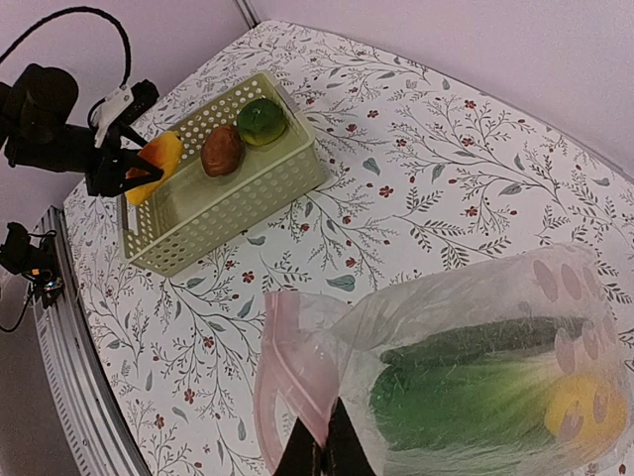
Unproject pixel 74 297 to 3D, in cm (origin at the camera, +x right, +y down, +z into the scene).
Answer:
(-45.2, 11.3, 50.7)

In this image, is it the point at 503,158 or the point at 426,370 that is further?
the point at 503,158

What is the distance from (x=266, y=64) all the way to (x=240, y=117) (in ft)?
0.759

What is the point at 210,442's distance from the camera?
0.328 meters

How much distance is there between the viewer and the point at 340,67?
55.2cm

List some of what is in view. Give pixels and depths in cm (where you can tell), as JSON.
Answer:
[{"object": "cucumber", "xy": [466, 342], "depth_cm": 28.2}, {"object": "pinkish zipper", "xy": [281, 372]}]

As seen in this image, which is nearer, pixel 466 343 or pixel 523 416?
pixel 523 416

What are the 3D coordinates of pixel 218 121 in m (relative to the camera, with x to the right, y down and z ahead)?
(-0.162, -0.185, 0.510)

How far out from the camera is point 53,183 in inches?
26.75

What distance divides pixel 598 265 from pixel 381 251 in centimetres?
25.7

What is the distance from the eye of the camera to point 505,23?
1.084ft

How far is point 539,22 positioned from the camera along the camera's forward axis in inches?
11.43

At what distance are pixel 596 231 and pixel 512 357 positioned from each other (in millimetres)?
193

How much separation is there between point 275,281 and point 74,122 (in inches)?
26.29

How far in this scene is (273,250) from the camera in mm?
419

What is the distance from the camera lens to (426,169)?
0.406 m

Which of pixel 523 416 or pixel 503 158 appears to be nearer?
pixel 523 416

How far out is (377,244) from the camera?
1.250 feet
